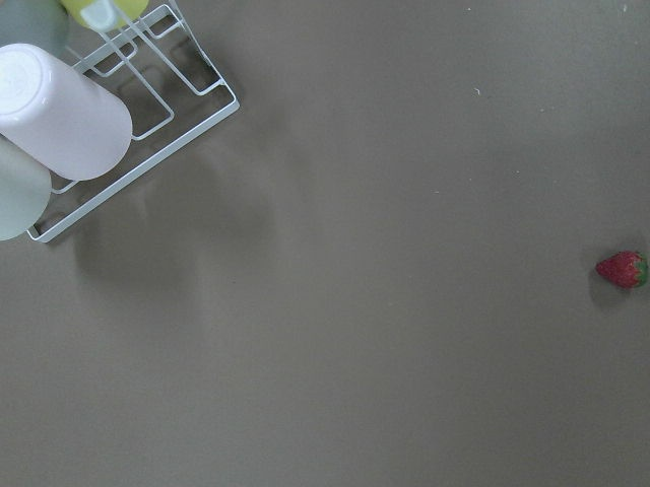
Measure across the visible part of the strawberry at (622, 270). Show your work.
Physical span ≈ 3.0 cm
Edge pixels: (622, 251), (622, 287)
Span in the image = 287 - 251 = 36 px
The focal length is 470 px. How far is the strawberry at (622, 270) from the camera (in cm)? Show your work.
Depth = focal length × physical span / span in the image = 470 × 3.0 / 36 = 39.2 cm
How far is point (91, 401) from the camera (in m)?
0.412
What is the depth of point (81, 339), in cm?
42.3
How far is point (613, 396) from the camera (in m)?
0.383
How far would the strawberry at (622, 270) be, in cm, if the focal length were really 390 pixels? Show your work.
Depth = focal length × physical span / span in the image = 390 × 3.0 / 36 = 32.5 cm
